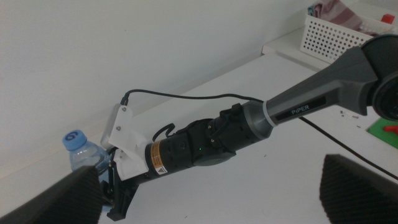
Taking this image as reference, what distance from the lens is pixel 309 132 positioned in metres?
0.691

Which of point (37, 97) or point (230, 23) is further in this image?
point (230, 23)

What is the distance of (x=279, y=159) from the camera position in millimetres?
623

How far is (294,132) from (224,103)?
194 millimetres

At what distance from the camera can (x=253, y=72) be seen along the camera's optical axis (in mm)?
873

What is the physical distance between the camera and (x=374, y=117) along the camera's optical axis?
73.6cm

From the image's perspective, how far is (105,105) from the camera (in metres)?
0.699

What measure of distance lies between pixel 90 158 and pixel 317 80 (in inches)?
12.79

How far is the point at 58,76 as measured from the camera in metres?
0.580

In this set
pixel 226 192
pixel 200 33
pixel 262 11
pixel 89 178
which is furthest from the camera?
pixel 262 11

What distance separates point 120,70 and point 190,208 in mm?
365

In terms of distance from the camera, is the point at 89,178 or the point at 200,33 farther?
the point at 200,33

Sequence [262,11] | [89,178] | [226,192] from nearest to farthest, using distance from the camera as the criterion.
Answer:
[89,178] < [226,192] < [262,11]

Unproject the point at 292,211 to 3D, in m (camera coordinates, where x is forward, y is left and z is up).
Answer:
(0.528, -0.169, -0.183)

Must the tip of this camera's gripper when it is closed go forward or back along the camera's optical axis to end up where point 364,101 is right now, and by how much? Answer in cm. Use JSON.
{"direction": "forward", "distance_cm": 18.0}

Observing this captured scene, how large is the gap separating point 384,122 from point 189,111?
1.617 feet

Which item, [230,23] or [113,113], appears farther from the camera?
[230,23]

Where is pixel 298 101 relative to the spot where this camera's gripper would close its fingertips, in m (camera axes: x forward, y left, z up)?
(0.217, -0.112, 0.043)

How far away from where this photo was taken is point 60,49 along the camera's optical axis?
1.818 feet

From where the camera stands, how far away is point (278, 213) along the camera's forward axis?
0.524m

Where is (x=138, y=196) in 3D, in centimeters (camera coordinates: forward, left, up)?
(54.1, 12.3, -16.0)

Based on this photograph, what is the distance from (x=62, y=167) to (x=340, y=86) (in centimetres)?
53.5

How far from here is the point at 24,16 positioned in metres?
0.482

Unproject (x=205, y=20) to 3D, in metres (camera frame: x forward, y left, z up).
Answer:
(0.800, -0.010, 0.263)

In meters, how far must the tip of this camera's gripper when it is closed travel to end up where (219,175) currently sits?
0.477

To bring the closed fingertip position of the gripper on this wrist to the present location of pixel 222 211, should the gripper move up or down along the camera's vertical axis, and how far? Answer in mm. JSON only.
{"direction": "down", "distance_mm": 154}

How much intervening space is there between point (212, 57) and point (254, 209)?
0.526 metres
